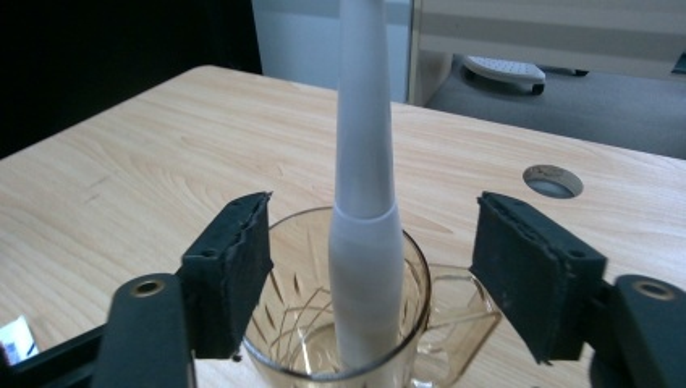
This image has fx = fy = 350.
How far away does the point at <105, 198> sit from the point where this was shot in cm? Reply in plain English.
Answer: Relative to the camera, the point at <105, 198> sits at a depth of 34.1 centimeters.
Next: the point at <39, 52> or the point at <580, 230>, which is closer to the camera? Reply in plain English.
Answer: Out of the point at <39, 52> and the point at <580, 230>, closest to the camera is the point at <580, 230>.
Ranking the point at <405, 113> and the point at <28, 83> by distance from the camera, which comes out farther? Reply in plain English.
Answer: Out of the point at <405, 113> and the point at <28, 83>, the one further from the camera is the point at <28, 83>.
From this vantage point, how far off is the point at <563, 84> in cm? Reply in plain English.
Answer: The point at <563, 84> has a depth from the camera of 163.3 centimeters.
